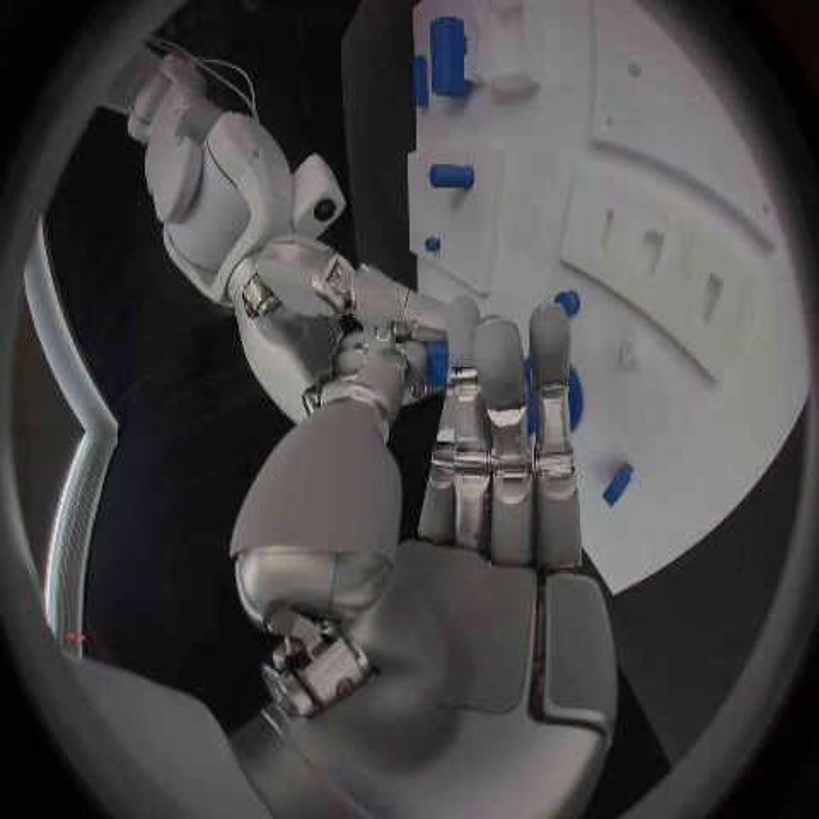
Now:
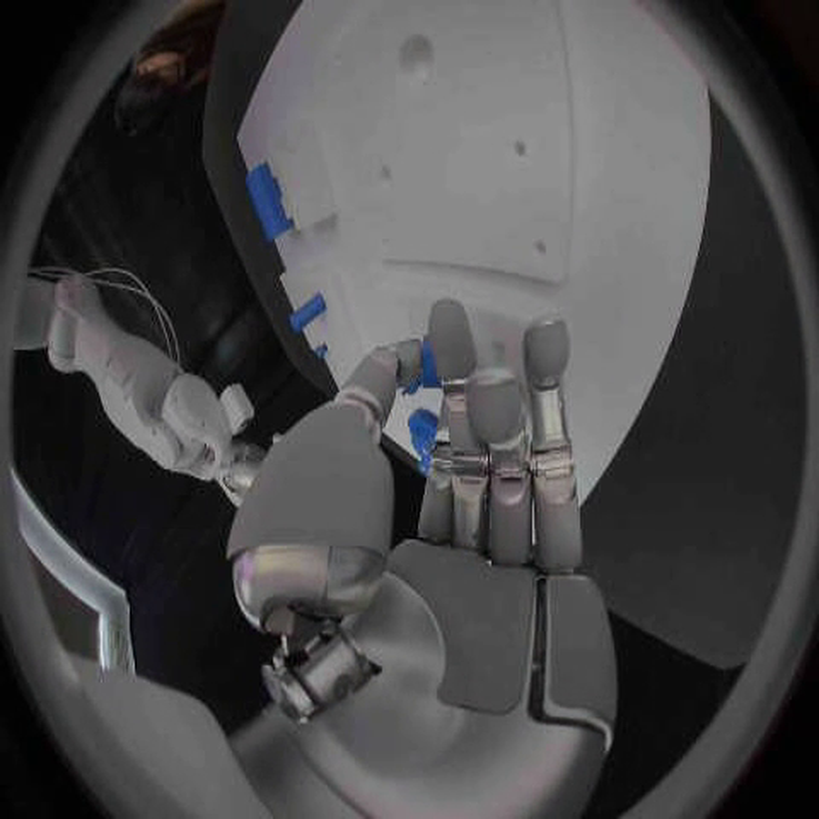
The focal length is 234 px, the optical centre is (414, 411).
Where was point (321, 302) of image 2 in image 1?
[469, 177]
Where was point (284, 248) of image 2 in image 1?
[428, 122]
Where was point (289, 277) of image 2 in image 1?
[425, 149]
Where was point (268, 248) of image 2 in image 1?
[400, 128]
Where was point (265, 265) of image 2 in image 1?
[385, 149]
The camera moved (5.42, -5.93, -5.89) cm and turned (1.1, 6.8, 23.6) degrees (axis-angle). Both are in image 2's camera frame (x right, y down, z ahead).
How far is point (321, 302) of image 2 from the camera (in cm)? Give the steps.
In image 1: (469, 177)
Lens distortion: too large to triangulate
Depth: about 20.3 cm
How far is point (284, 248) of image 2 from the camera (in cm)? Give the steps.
In image 1: (428, 122)
Lens distortion: too large to triangulate
Depth: about 22.5 cm
